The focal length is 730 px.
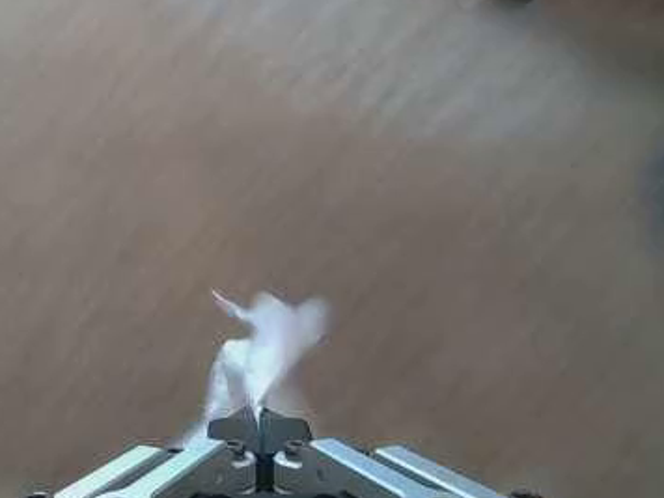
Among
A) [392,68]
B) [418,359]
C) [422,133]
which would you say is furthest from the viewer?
[392,68]

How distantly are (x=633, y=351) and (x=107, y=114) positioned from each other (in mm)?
399

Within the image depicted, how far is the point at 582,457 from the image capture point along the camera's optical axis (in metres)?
0.418

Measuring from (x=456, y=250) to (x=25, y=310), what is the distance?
30.2 centimetres

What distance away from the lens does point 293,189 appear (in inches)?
20.82

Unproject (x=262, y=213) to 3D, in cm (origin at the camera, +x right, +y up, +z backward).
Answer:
(-4.8, 2.4, -49.4)

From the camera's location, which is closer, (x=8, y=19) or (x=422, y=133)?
(x=8, y=19)

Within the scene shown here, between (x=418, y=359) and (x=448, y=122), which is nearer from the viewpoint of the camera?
(x=418, y=359)

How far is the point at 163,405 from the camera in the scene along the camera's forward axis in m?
0.349

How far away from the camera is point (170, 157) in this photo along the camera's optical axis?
511mm

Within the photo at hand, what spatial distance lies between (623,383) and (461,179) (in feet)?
0.688

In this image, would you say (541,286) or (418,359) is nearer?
(418,359)

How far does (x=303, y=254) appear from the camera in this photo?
47.4cm

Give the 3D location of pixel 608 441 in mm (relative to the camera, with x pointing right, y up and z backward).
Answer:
(154, -109, -436)

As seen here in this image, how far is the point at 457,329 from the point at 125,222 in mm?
216

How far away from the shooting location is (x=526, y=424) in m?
0.423

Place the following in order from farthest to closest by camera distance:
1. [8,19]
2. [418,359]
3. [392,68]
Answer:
[392,68], [8,19], [418,359]

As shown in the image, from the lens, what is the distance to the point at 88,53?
1.911 ft

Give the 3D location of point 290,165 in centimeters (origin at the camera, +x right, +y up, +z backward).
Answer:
(-3.3, 6.3, -55.2)

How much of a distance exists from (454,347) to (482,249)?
0.117 meters

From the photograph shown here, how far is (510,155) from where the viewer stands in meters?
0.679

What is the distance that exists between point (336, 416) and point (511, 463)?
0.096 meters

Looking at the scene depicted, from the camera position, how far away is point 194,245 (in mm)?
446
